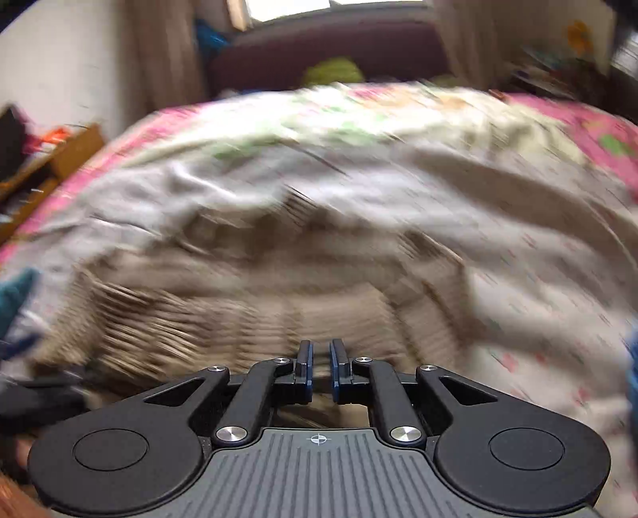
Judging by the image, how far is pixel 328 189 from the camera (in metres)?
0.35

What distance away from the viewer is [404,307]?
0.19 metres

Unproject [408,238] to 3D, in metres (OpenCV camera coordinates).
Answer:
(0.072, -0.030, 0.234)

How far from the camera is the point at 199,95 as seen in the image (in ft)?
5.93

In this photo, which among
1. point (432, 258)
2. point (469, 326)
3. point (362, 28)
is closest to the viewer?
point (469, 326)

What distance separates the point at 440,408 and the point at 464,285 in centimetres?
14.9

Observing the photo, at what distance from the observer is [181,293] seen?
0.797ft

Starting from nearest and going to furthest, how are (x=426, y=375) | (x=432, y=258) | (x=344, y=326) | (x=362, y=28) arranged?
(x=426, y=375) < (x=344, y=326) < (x=432, y=258) < (x=362, y=28)

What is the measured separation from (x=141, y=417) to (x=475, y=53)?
1884mm

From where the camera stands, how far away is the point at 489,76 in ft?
3.85

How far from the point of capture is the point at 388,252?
230 millimetres

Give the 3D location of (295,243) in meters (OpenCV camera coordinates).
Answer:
(-0.021, -0.027, 0.256)

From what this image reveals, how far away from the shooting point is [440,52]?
1.32 metres

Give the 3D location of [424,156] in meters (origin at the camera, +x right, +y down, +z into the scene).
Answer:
(0.138, -0.157, 0.354)

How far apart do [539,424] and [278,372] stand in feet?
0.27

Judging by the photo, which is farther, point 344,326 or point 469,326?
point 344,326

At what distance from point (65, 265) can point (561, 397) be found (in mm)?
553

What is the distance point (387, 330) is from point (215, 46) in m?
2.38

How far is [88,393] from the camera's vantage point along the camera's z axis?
0.17 metres

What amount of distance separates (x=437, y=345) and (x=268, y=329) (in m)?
0.11

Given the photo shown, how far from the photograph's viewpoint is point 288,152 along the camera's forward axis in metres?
0.42

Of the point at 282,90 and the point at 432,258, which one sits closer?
the point at 432,258
